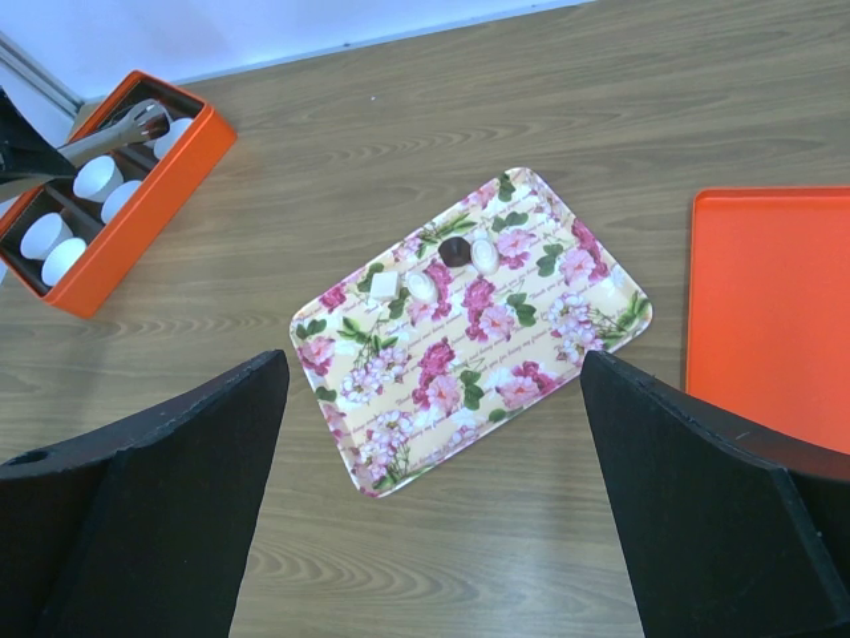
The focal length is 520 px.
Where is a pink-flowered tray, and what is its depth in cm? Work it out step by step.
Position in the image: (415, 379)
Edge pixels: (324, 416), (594, 238)
Span in the image = √((594 − 324)² + (416 − 238)²) = 323 px
Physical span ≈ 29.7 cm
Distance from the camera = focal length × physical span / span in the image = 520 × 29.7 / 323 = 47.8 cm
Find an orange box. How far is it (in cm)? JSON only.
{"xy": [120, 242], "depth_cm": 64.2}
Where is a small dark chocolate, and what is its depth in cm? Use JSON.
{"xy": [456, 251], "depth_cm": 49.8}
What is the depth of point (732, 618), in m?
0.081
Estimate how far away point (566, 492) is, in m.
0.410
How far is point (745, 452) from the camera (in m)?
0.079
